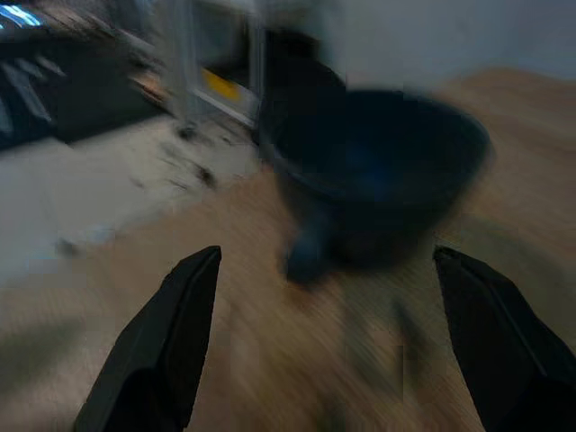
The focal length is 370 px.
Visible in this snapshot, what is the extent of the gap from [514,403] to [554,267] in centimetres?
14.1

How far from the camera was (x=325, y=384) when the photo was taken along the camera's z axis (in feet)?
0.44

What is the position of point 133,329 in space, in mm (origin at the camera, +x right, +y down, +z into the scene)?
(-31, 24, 73)

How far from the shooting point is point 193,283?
8.4 centimetres

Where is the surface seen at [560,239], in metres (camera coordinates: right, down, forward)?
(0.145, 0.016, 0.194)

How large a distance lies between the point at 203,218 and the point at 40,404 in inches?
4.17

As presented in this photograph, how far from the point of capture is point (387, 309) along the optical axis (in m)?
0.16

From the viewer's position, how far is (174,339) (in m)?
0.07

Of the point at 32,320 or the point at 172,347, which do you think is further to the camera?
the point at 32,320

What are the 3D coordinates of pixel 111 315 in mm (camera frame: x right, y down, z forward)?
(-76, 45, 155)

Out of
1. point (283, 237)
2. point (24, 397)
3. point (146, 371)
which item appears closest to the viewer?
point (146, 371)

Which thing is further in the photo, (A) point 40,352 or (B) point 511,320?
(A) point 40,352

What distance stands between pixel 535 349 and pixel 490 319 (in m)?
0.01

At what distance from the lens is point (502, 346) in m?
0.07

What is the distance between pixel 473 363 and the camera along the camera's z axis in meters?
0.09

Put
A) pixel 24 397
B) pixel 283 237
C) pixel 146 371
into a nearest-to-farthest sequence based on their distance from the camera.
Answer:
pixel 146 371
pixel 24 397
pixel 283 237

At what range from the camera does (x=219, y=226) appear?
0.646 ft

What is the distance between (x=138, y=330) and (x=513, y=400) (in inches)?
2.94

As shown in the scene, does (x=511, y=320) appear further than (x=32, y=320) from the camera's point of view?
No

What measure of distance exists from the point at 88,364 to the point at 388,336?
0.12 m

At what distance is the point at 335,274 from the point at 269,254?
0.03 meters

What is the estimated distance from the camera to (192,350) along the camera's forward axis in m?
0.08

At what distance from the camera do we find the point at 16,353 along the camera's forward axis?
145 mm
